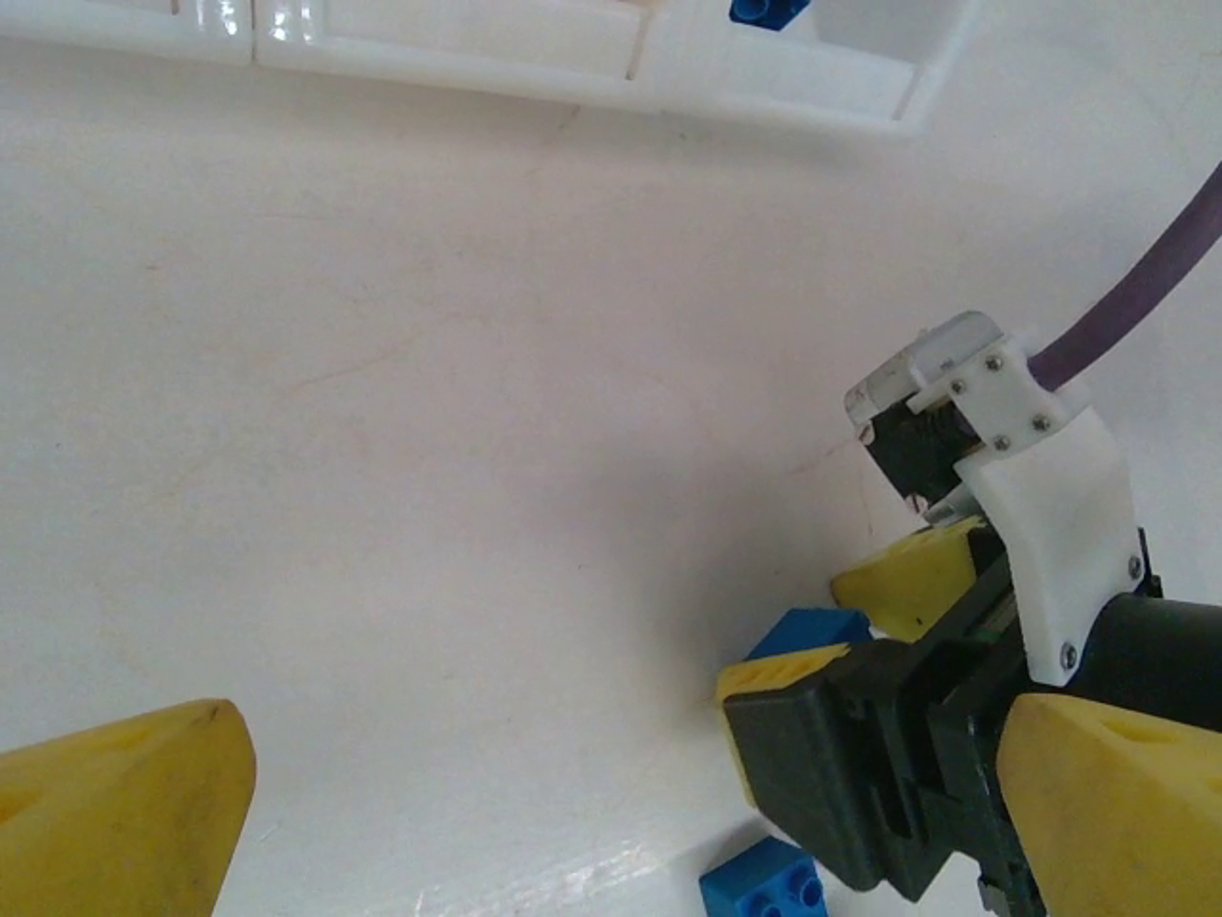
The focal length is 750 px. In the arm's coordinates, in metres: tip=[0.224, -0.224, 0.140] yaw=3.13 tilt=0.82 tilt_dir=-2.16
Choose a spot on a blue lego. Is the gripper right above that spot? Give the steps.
Blue lego: at (770, 879)
Where the gripper would land: (389, 674)
Gap right in the image ≈ 0.112 m
Gap up in the image ≈ -0.064 m
Image right, in the arm's axes = (cos(yaw), sin(yaw)) = (cos(3.13), sin(3.13)) = (-1.000, 0.012)
Image up, in the arm's axes = (-sin(yaw), cos(yaw)) = (-0.012, -1.000)
Move = gap right × image right + gap up × image up = 0.112 × (-1.000, 0.012) + (-0.064) × (-0.012, -1.000) = (-0.111, 0.065) m
Target = tip + move = (0.224, -0.224) + (-0.111, 0.065) = (0.113, -0.159) m
Length of the move = √((-0.111)² + 0.065²) = 0.129 m
Lined up (within 0.02 m)? 0.129 ≥ 0.02, so no
